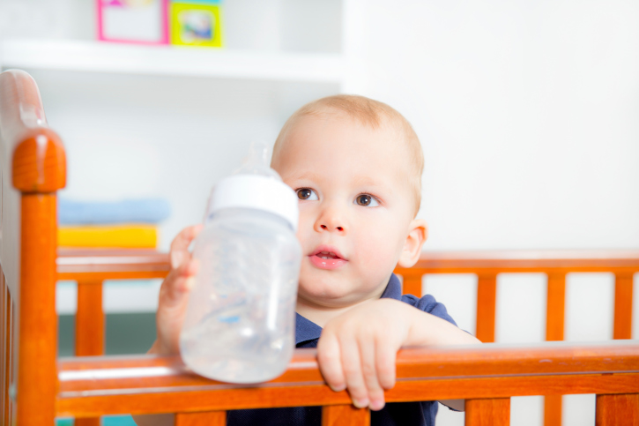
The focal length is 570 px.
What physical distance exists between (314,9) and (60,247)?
2.80 ft

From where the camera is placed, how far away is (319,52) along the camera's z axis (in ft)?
4.71

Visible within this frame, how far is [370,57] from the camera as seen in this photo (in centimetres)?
155

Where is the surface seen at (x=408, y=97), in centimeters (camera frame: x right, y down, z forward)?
(25, -32, 156)

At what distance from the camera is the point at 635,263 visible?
1119 mm

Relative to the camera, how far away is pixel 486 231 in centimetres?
163

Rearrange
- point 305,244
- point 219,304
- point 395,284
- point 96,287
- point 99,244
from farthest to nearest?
point 99,244
point 96,287
point 395,284
point 305,244
point 219,304

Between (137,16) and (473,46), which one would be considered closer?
(137,16)

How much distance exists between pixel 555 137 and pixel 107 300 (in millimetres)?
1293

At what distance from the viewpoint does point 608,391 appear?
0.50 metres

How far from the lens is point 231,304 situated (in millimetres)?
431

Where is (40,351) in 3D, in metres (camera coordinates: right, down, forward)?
(-0.19, 0.09, 0.38)

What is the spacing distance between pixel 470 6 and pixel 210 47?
0.75 m

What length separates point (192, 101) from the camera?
5.01 feet

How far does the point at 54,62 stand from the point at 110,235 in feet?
1.29

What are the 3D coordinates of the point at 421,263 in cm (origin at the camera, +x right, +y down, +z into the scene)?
(19, 10, 107)

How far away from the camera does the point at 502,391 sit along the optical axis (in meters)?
0.48

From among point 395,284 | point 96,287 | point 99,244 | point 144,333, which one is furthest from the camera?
point 144,333

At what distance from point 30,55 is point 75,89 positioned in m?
0.23

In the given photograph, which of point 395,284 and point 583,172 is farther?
point 583,172

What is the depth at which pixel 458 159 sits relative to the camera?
1.60 meters

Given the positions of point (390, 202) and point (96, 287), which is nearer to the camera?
point (390, 202)

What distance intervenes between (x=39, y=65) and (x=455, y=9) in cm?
107
